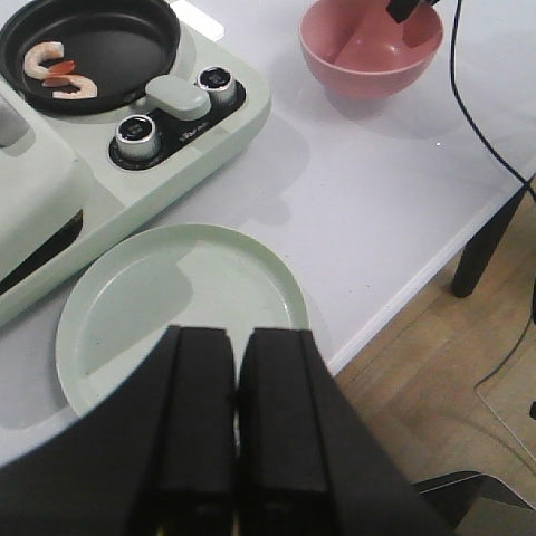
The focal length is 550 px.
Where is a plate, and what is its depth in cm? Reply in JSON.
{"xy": [191, 274], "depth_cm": 43.7}
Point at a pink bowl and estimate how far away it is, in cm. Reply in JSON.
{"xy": [363, 55], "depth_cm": 56.2}
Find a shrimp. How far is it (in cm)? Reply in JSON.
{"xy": [85, 84], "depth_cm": 48.5}
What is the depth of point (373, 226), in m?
0.47
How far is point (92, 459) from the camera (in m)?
0.07
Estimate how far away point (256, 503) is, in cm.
6.9
